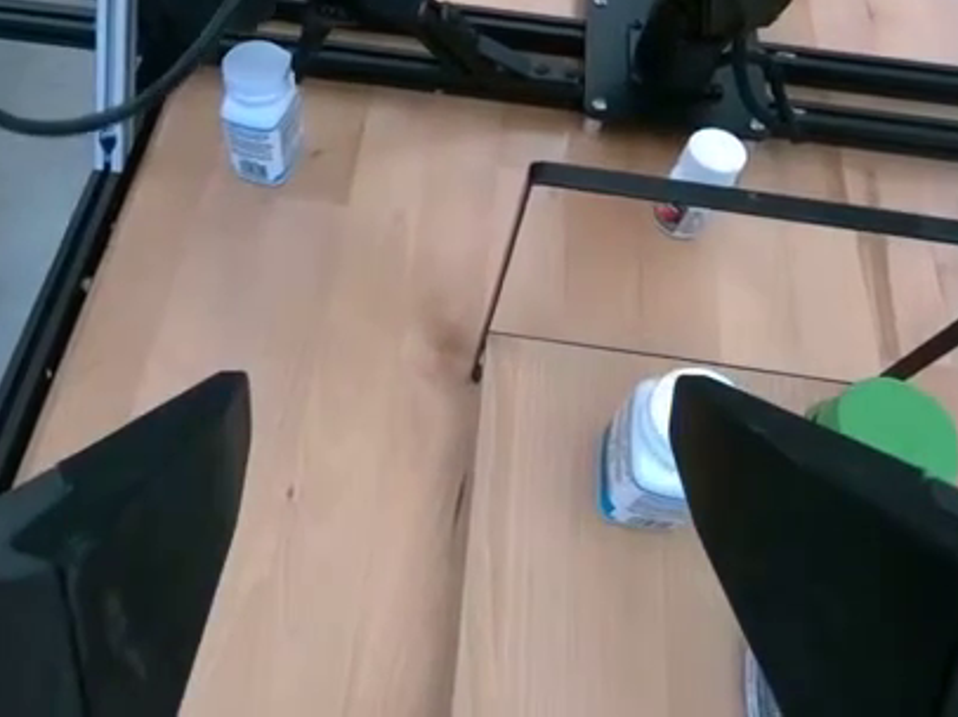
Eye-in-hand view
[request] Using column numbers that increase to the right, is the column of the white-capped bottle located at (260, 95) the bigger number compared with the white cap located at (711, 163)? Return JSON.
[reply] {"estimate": "no"}
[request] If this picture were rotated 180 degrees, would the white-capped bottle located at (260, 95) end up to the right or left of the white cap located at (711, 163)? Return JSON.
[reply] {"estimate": "right"}
